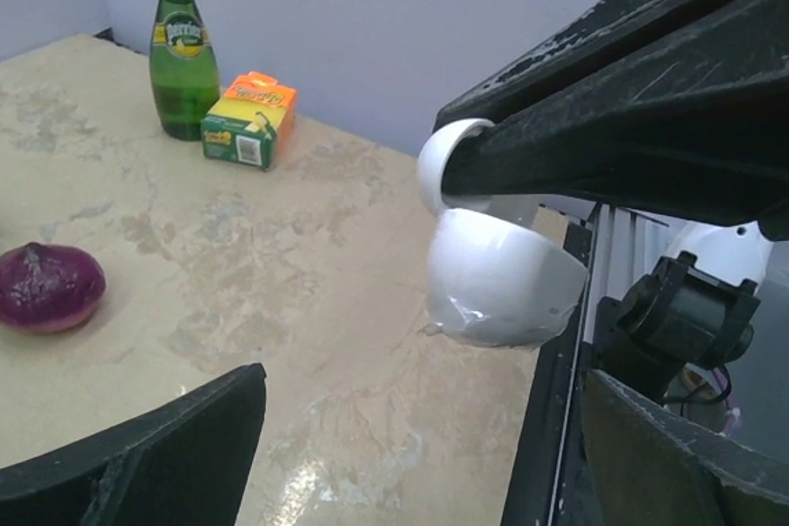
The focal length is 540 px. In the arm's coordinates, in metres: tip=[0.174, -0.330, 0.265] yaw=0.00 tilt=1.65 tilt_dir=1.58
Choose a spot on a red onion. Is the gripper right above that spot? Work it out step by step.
Red onion: at (53, 285)
Spot straight below the gripper: (419, 379)
Gap right in the picture ≈ -0.237 m
Gap up in the picture ≈ 0.189 m
Picture right, in the arm's axes = (cos(yaw), sin(yaw)) = (cos(0.00), sin(0.00)) = (1.000, 0.000)
Picture up, in the arm's axes = (-sin(yaw), cos(yaw)) = (0.000, 1.000)
Move = gap right * picture right + gap up * picture up = -0.237 * (1.000, 0.000) + 0.189 * (0.000, 1.000) = (-0.237, 0.189) m
Target = tip + move = (0.174, -0.330) + (-0.237, 0.189) = (-0.063, -0.141) m
Distance to move = sqrt((-0.237)^2 + 0.189^2) = 0.303 m
Lined up (within 0.02 m)? 0.303 >= 0.02, so no
